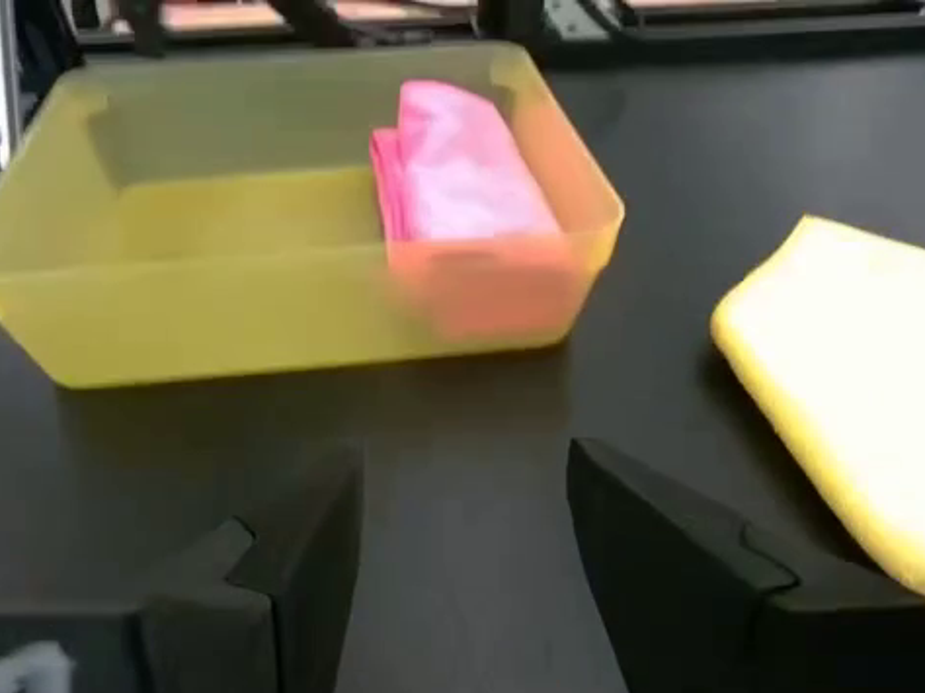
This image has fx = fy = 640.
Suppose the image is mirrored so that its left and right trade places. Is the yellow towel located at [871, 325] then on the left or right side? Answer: Left
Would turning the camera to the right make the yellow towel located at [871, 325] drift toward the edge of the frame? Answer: No
